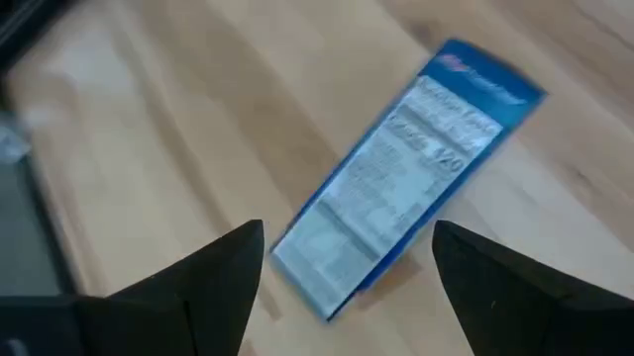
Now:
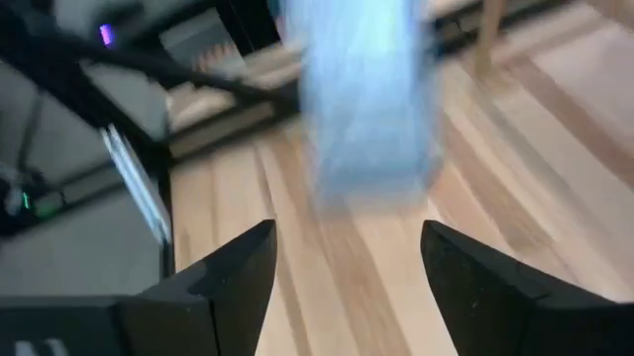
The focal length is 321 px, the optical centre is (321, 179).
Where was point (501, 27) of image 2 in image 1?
out of view
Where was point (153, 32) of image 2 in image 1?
out of view
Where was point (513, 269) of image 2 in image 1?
on the gripper
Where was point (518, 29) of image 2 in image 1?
out of view
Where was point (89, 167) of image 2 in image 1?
out of view
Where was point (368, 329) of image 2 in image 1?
[282, 174]
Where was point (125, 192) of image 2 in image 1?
out of view
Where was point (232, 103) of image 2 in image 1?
out of view
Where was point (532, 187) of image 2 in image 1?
out of view
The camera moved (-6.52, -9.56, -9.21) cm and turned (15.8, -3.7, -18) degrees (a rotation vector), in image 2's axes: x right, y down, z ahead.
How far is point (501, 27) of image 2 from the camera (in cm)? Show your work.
In image 1: out of view, so can't triangulate
Depth by eye ≈ 45.8 cm
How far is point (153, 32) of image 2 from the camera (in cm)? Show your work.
In image 1: out of view, so can't triangulate
Depth by eye ≈ 63.0 cm
